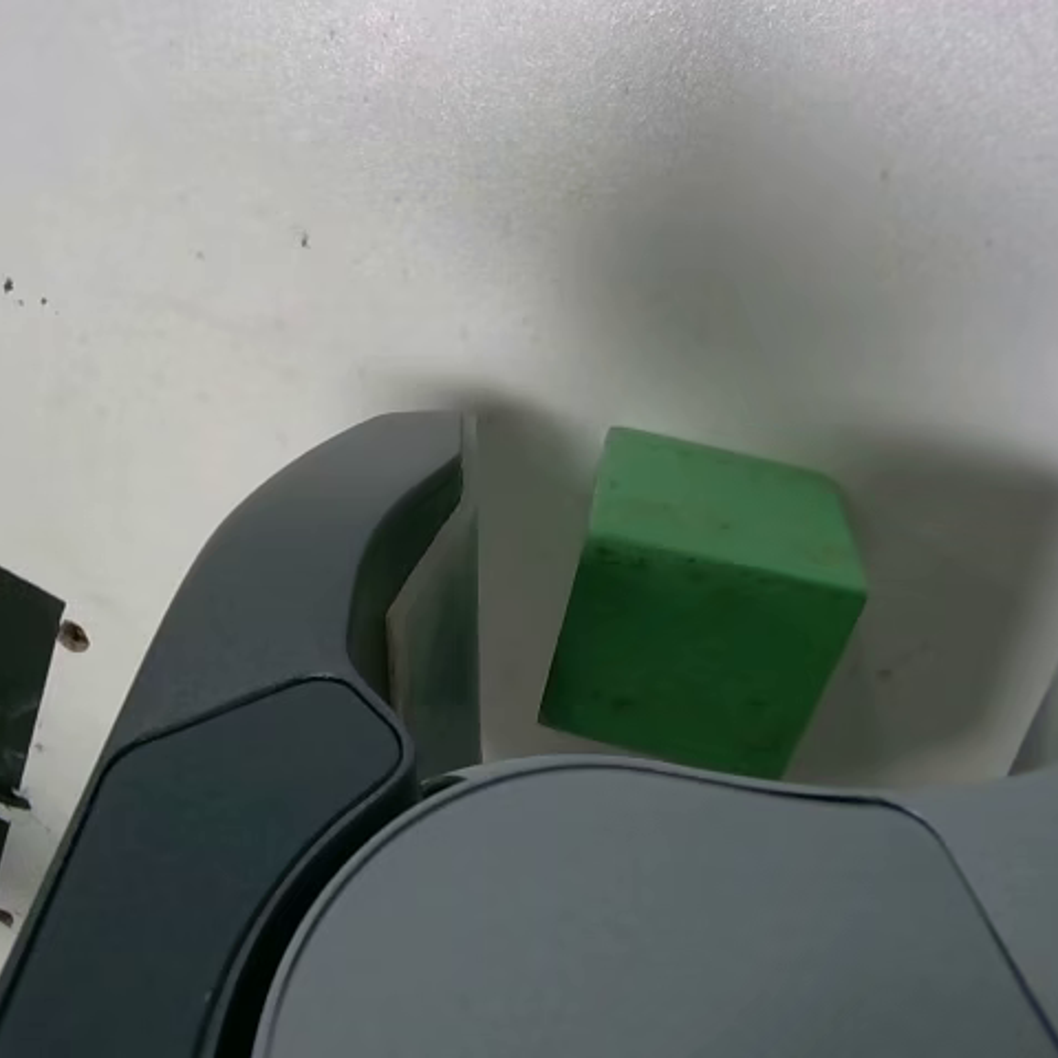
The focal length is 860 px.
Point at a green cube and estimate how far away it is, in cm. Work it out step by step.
Position in the image: (704, 600)
Opposite edges: (576, 576), (846, 641)
Apparent size = √((846 - 576)² + (641 - 576)²) = 278 px
Real size ≈ 3.8 cm
Depth = focal length · real size / apparent size = 860 · 3.8 / 278 = 11.8 cm
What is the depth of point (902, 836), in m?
0.057
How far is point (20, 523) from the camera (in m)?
0.203
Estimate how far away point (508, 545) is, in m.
0.173
